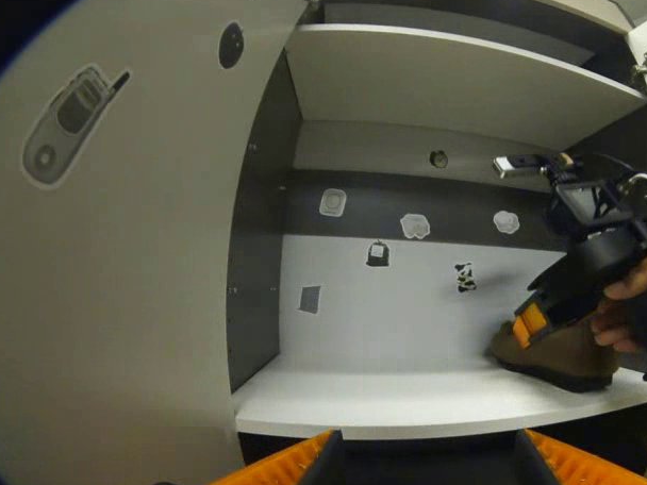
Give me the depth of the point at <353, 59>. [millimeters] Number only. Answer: 379
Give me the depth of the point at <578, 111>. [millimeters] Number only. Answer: 370
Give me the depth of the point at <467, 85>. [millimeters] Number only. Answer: 393
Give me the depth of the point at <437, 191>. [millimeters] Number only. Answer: 505
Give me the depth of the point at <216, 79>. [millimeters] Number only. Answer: 184
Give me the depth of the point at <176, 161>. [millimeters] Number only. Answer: 164
